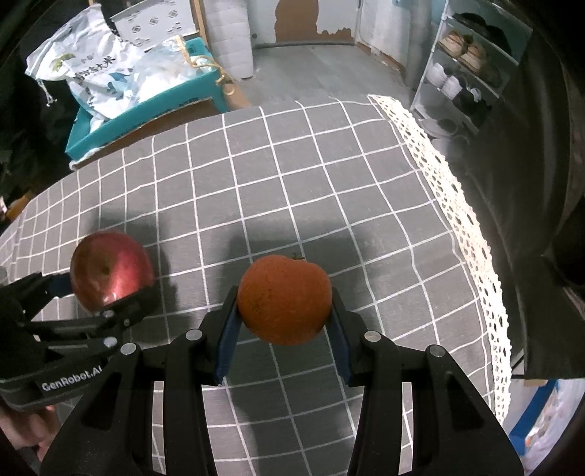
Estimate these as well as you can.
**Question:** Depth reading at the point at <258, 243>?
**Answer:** 17.9 centimeters

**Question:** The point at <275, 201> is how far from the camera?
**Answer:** 19.0 centimeters

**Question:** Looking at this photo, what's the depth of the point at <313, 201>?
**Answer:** 18.6 centimeters

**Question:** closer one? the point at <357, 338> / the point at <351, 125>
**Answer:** the point at <357, 338>

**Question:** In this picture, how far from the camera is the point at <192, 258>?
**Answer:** 17.7 centimeters

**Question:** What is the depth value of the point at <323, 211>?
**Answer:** 18.2 centimeters

